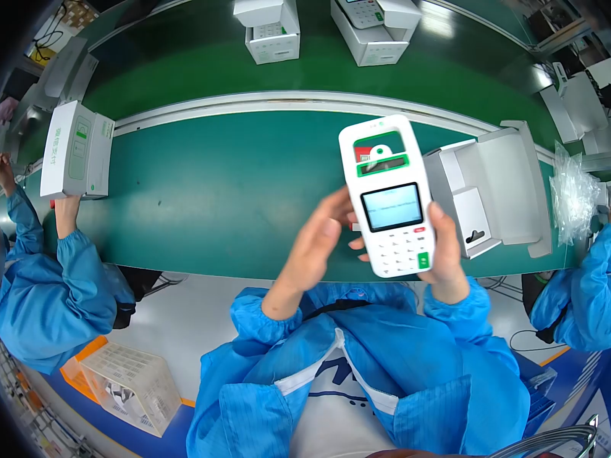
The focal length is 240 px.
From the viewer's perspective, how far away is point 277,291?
0.958ft

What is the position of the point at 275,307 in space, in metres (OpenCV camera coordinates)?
(-0.041, 0.102, 0.297)

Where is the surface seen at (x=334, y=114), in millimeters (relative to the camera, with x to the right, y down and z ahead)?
(48, -203, 381)

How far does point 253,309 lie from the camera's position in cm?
33.2

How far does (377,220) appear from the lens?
226 mm

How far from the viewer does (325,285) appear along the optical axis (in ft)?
1.542

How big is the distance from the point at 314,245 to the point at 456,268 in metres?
0.160

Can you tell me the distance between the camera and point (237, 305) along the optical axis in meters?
0.337

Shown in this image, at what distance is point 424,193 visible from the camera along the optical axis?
19.9 centimetres

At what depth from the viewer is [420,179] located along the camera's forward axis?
19.5 centimetres

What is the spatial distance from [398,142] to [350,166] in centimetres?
6.2

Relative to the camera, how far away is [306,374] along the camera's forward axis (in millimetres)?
185

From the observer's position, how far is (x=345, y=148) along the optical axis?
0.229 metres

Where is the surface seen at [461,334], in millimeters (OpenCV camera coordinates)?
(224, 152, 260)

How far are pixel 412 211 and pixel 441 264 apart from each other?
70mm

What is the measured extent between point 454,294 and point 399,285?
236 mm
